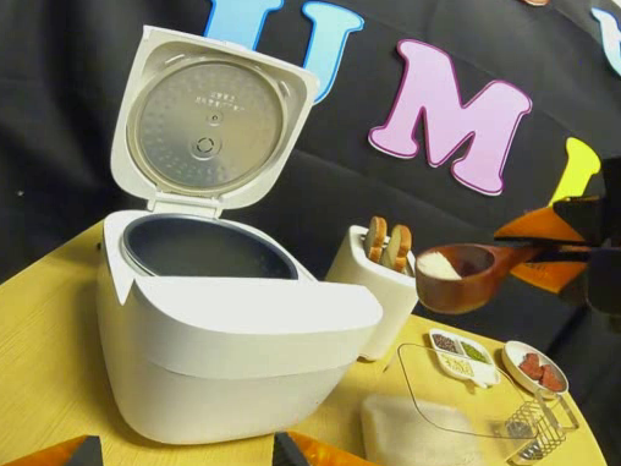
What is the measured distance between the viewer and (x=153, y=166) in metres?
0.451

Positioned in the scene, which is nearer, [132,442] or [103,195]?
[132,442]

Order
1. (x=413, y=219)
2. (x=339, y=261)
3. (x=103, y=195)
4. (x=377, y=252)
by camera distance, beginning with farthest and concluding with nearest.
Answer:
(x=413, y=219)
(x=103, y=195)
(x=339, y=261)
(x=377, y=252)

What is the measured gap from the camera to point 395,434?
0.398m

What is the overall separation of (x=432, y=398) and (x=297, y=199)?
1.656ft

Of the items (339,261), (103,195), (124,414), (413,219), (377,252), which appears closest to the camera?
(124,414)

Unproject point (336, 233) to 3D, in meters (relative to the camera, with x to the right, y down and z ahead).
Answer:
(0.058, -0.001, 0.847)

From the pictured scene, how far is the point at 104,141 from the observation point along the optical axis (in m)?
0.708

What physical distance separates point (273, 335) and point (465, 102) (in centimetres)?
76.6

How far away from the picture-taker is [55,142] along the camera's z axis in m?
0.684

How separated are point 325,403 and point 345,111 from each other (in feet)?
2.019

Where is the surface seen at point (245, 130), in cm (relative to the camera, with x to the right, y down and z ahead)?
(-7.8, -15.1, 48.6)

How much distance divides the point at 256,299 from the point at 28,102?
2.468 feet

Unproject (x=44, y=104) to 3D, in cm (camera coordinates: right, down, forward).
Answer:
(-53.4, -33.4, 65.0)

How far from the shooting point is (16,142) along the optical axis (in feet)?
2.129

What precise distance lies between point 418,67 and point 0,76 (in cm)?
89.9

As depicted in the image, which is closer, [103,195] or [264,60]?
[264,60]

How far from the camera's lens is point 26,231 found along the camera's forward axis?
28.87 inches

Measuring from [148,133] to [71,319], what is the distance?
0.287 meters

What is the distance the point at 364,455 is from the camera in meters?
0.385

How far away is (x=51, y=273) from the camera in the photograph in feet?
1.619

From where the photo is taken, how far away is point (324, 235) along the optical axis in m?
0.844
